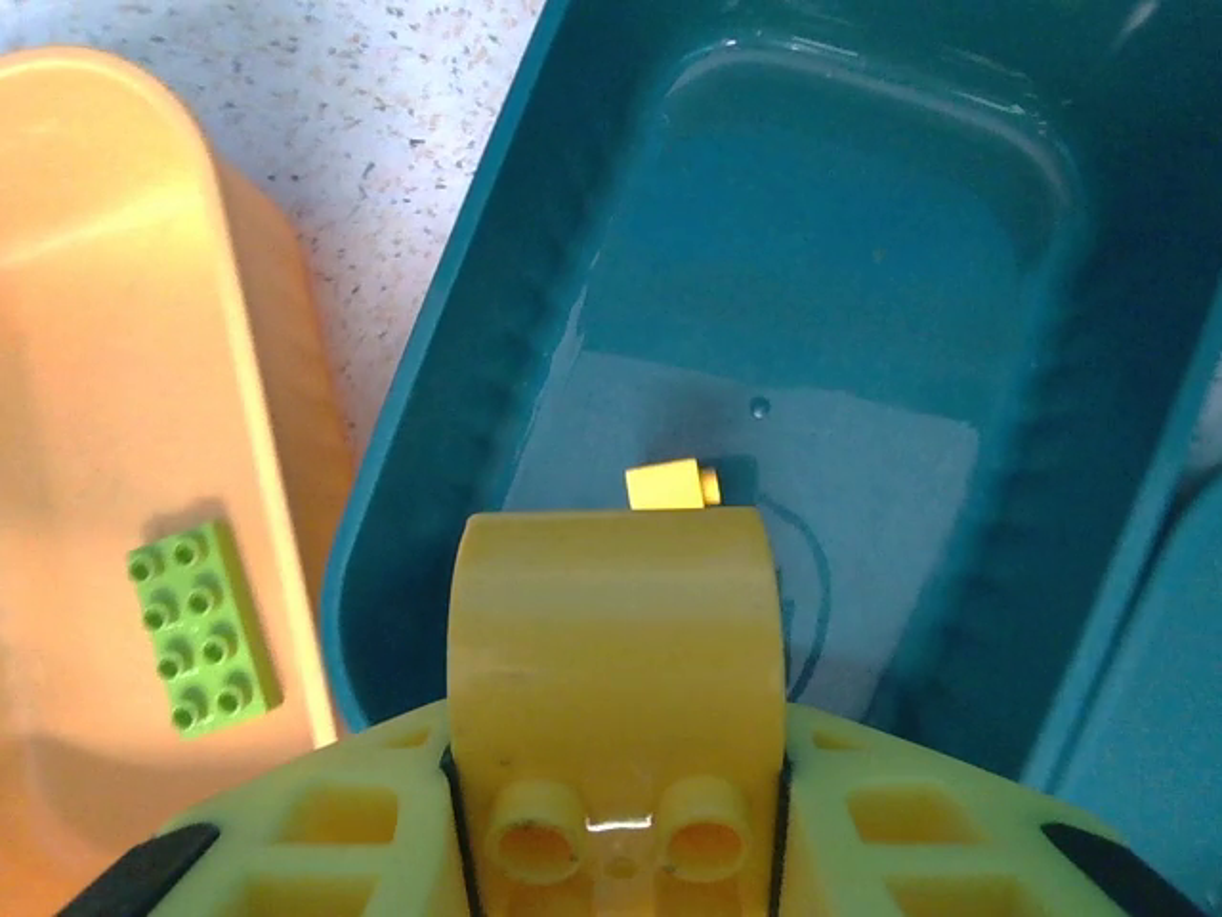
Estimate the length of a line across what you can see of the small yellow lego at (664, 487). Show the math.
Actual size: about 2.6 cm
Edges: (626, 493), (719, 480)
Size in the image = sqrt((719 - 626)^2 + (493 - 480)^2) = 94 px
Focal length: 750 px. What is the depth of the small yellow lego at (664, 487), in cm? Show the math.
Depth = focal length * actual size / size in the image = 750 * 2.6 / 94 = 20.7 cm
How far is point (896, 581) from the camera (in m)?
0.219
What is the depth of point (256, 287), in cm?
20.3
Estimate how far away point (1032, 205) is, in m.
0.218
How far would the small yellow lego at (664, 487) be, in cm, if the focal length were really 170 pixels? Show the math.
Depth = focal length * actual size / size in the image = 170 * 2.6 / 94 = 4.7 cm
